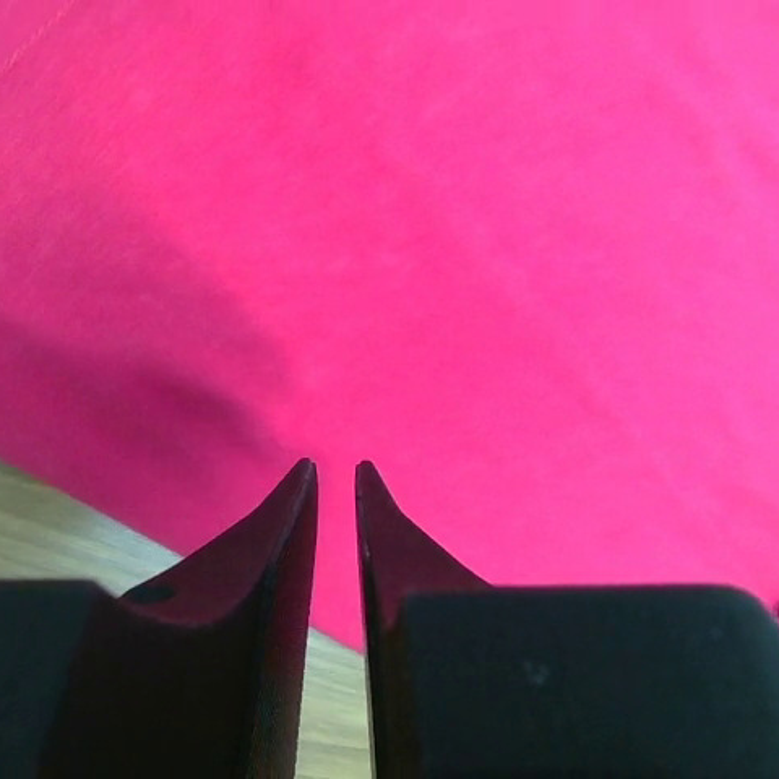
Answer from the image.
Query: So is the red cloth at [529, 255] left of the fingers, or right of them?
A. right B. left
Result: A
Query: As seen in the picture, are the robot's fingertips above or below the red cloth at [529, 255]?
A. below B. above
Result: A
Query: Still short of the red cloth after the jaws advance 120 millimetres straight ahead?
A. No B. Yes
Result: A
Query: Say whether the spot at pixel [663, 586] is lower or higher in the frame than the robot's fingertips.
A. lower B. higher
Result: A
